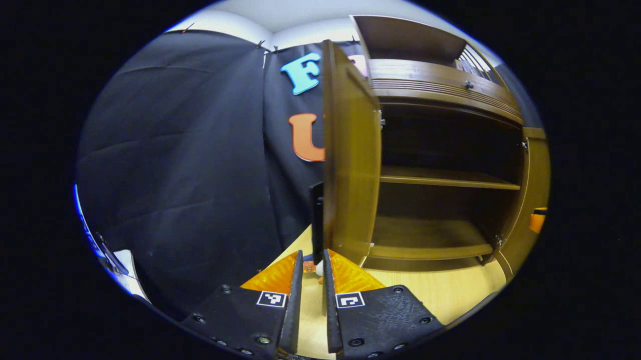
Please report the distance between the lens and the surface at (304, 107).
738 mm
Is the surface at (381, 238) further away from the camera than the surface at (270, 93)?
no
Which is farther from the spot the photo was taken from, the surface at (332, 75) or the surface at (274, 74)?
the surface at (274, 74)
Tell me how far into the scene the surface at (271, 158) sits, measured from the camera.
796 mm
